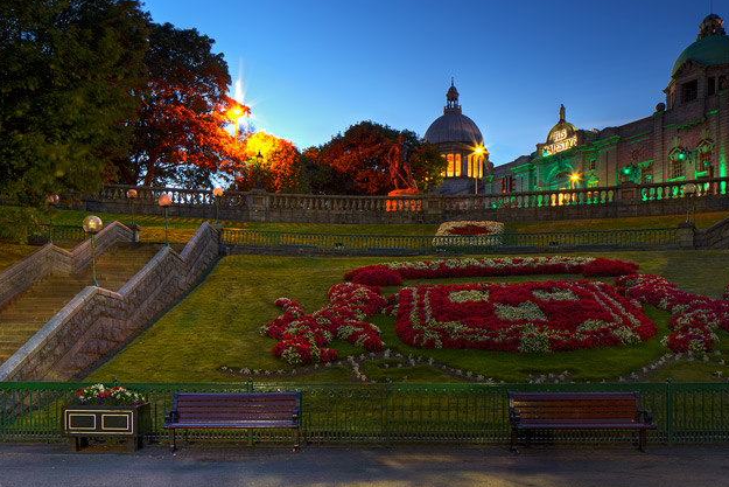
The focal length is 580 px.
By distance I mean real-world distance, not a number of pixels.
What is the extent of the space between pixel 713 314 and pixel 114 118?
18.7 m

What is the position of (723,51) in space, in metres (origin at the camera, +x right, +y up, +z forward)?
(39.57, 21.10, 64.82)

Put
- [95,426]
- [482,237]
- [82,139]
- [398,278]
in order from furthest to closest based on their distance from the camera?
[482,237] > [398,278] > [82,139] > [95,426]

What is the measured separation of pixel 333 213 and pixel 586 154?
171 ft

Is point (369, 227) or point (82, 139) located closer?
point (82, 139)

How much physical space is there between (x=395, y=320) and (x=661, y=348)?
23.1 ft

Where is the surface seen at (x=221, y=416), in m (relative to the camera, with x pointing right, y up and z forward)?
(-2.59, -3.11, 10.50)

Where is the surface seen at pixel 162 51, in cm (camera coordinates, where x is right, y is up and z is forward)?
(-1425, 1350, 4049)

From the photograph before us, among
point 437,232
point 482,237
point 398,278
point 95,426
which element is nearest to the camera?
point 95,426

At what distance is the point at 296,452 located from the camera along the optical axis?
1018 centimetres

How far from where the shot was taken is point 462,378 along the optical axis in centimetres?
1364

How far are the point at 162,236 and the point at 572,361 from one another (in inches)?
873

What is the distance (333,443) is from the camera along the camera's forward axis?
10689 mm

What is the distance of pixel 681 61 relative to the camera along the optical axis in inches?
2695

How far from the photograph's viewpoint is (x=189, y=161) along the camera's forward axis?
42191mm

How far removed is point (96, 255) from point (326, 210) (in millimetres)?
17345

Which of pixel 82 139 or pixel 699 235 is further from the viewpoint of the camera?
pixel 699 235

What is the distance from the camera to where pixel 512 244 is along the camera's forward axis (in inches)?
1219

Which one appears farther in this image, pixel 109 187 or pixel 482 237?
pixel 109 187

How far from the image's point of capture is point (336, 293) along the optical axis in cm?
1960

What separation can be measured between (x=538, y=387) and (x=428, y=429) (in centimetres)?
214

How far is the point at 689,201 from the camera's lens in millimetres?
32706

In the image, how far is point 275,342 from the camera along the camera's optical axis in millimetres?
16289
